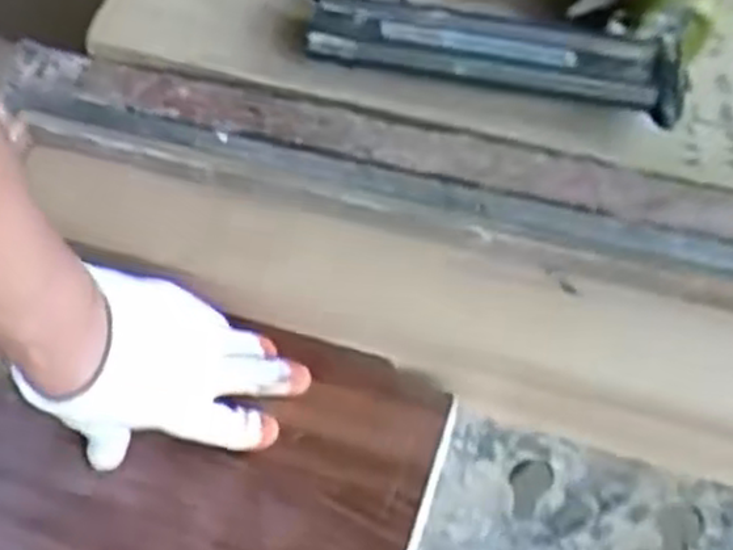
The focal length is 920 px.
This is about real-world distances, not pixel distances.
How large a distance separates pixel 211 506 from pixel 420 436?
12.8 cm

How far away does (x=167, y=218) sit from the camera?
0.624 metres

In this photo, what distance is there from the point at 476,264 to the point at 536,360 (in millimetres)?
69

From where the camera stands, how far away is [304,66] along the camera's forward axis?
0.617m

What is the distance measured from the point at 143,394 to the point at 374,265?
167mm

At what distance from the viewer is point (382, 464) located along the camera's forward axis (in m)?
0.543

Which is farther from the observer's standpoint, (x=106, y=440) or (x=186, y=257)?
(x=186, y=257)

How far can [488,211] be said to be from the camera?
1.851ft

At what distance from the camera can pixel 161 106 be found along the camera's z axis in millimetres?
613

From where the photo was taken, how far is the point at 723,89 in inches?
26.10

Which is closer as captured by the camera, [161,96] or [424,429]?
[424,429]

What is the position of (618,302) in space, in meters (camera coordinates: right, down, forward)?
(0.149, 0.016, 0.554)

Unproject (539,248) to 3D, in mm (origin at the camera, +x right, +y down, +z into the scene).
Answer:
(104, -16, 560)

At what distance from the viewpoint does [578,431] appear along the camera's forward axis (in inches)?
22.64

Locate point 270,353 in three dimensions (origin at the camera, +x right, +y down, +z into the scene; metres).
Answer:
(-0.059, 0.048, 0.561)

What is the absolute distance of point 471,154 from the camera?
1.880 ft

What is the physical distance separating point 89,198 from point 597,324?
13.87 inches

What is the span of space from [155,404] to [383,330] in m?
0.152

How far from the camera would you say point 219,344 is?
0.537m

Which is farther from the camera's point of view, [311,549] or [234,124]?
[234,124]

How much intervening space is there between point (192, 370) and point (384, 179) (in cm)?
17.0
